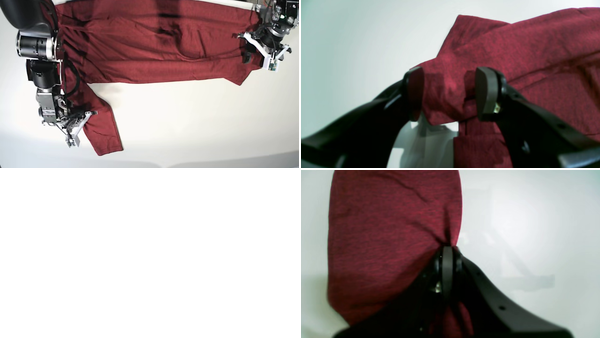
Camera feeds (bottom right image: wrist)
The point at (556, 317) and the point at (359, 251) differ in depth, and the closer of them is the point at (359, 251).
From where the picture was taken, the point at (336, 256) is about 11 cm away.
Relative to the camera, the point at (329, 282) sits at a depth of 11 cm.
The segment joining the point at (359, 251) and the point at (329, 282) has a length of 4 cm.
Seen from the camera, the point at (367, 235) lies at a depth of 11 cm.
